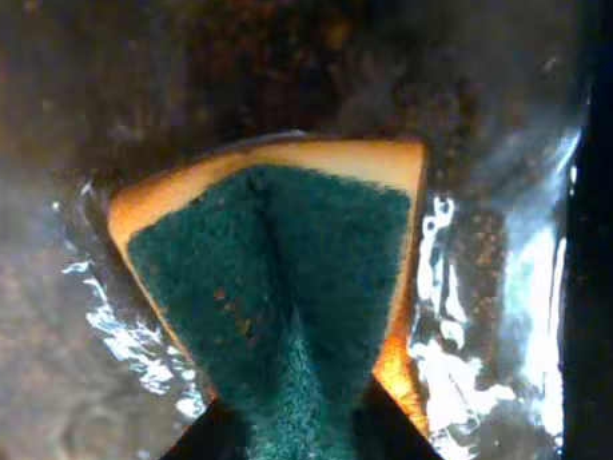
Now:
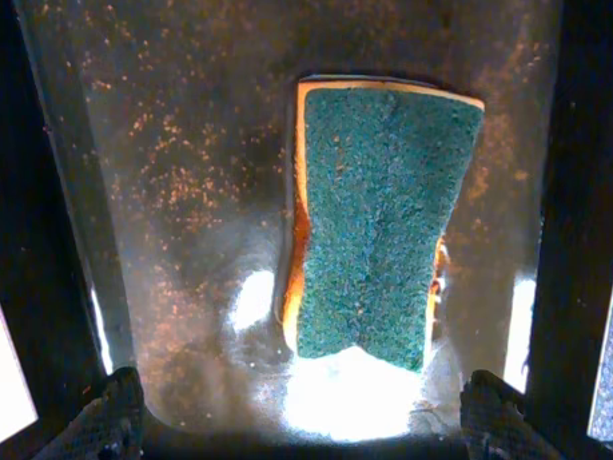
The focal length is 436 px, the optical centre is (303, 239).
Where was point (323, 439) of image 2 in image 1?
out of view
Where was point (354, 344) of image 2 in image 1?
out of view
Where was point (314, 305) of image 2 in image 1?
out of view
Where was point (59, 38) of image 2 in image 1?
out of view
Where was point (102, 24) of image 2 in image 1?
out of view
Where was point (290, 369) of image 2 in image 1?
out of view
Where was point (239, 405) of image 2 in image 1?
out of view
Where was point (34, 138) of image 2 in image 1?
out of view
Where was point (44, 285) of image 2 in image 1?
out of view
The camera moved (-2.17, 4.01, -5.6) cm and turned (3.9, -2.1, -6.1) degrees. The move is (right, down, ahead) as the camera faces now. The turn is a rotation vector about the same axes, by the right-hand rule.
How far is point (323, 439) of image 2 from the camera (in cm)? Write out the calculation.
Same point in image 1: out of view, so can't triangulate
Depth ~ 19.1 cm
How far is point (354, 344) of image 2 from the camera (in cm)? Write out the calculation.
Same point in image 1: out of view, so can't triangulate
Depth ~ 14.2 cm
